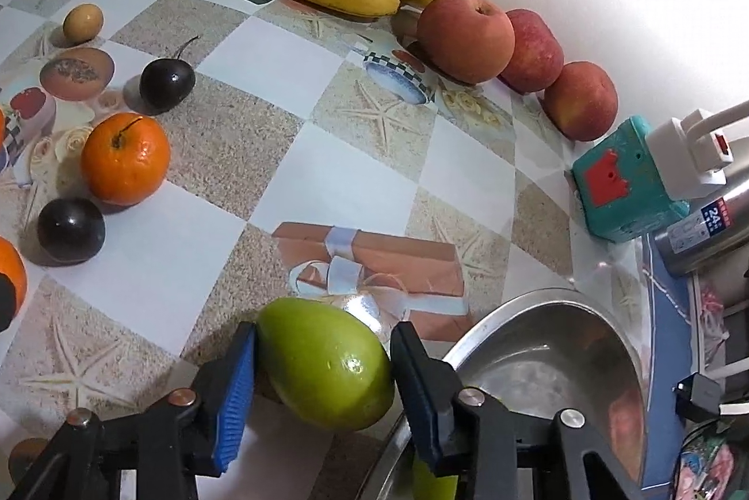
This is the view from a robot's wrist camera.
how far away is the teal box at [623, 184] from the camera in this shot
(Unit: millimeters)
193
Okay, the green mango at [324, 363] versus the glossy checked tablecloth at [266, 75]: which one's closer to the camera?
green mango
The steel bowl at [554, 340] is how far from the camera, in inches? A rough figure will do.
6
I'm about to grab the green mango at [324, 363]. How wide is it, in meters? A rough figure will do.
0.04
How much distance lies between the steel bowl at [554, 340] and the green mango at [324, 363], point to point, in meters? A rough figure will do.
0.14
